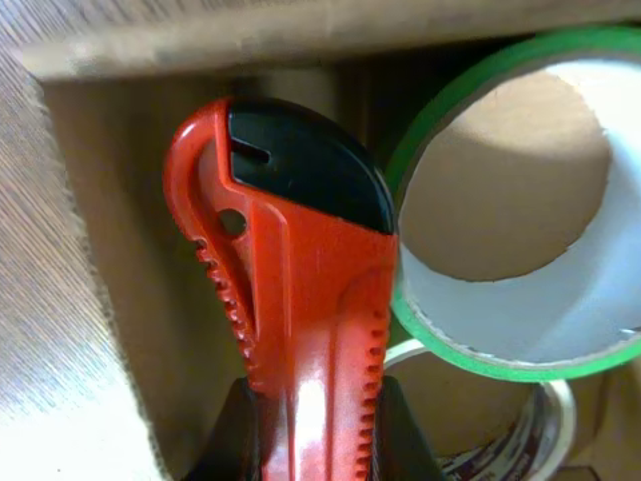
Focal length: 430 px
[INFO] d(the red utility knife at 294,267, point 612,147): 13.4 centimeters
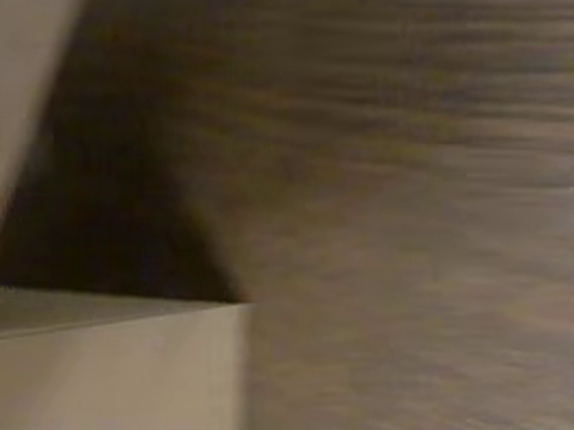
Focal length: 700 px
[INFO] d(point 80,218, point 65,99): 4.3 centimeters
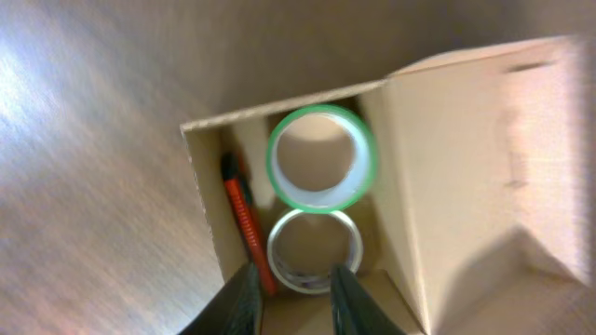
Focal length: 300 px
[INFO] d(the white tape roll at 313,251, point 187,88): 20.6 centimeters
